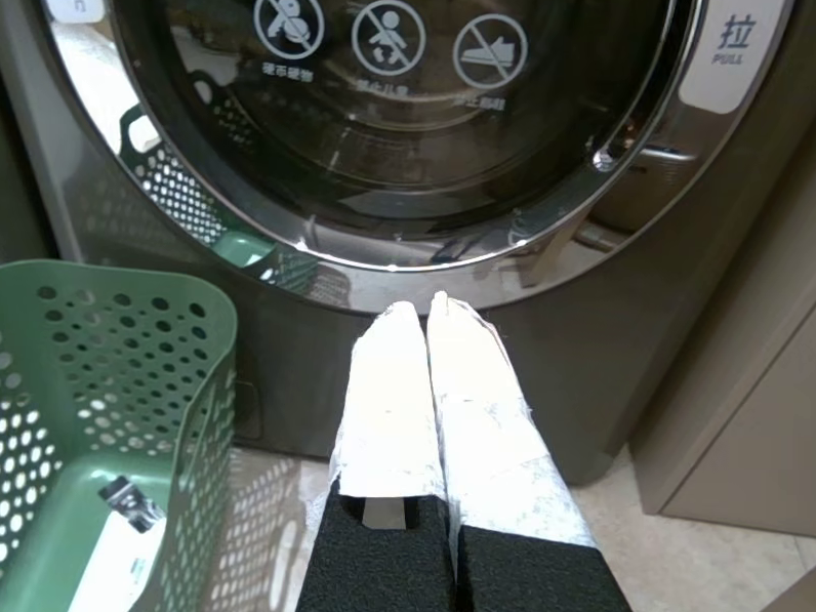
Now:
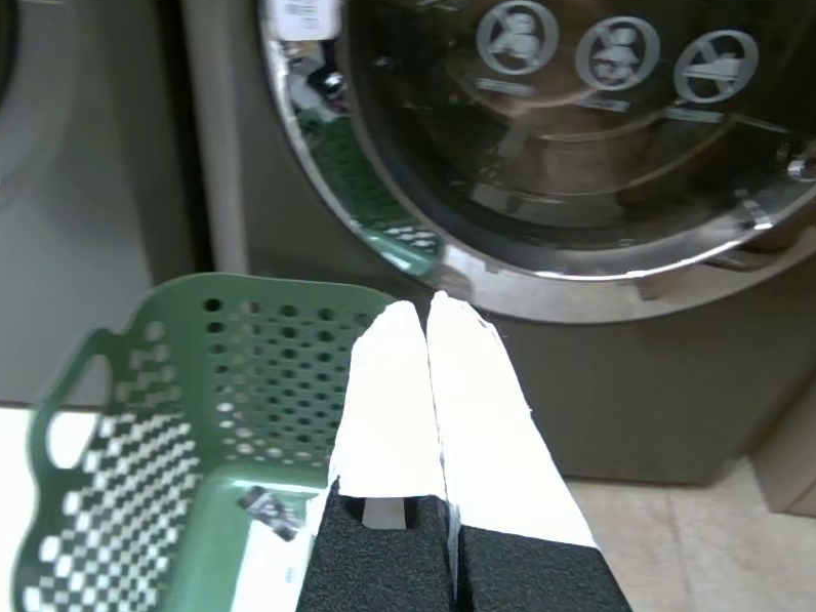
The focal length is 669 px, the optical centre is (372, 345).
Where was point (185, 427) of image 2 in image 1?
[32, 416]
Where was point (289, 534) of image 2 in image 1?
[145, 525]
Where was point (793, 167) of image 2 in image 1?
[597, 158]
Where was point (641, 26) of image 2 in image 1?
[405, 9]
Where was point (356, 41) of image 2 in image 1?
[128, 24]
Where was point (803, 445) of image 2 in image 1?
[670, 445]
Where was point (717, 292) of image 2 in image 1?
[535, 285]
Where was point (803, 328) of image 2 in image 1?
[640, 325]
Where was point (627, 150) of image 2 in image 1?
[423, 138]
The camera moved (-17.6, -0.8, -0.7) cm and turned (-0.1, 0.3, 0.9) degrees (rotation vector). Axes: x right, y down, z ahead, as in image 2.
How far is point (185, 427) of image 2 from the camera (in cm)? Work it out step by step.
Match in image 1: (32, 416)
Lens distortion: small
With the camera's turn undone = (32, 416) rotated by (0.1, -0.3, -0.9) degrees = (29, 420)
Shift in x = 29 - 185 = -156 px
Pixels from centre = 29 - 372 = -343 px
Depth = (focal length × move right - pixels from centre × move ahead) / shift = (669 × (-17.6) - (-343) × (-0.7)) / (-156) = (-11774.4 - 240.1) / (-156) = -12014.5 / (-156) = 77.0 cm
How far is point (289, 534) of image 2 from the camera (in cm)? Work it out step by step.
Match in image 1: (145, 525)
Lens distortion: small
With the camera's turn undone = (145, 525) rotated by (0.1, -0.3, -0.9) degrees = (144, 528)
Shift in x = 144 - 289 = -145 px
Pixels from centre = 144 - 372 = -228 px
Depth = (focal length × move right - pixels from centre × move ahead) / shift = (669 × (-17.6) - (-228) × (-0.7)) / (-145) = (-11774.4 - 159.6) / (-145) = -11934 / (-145) = 82.3 cm
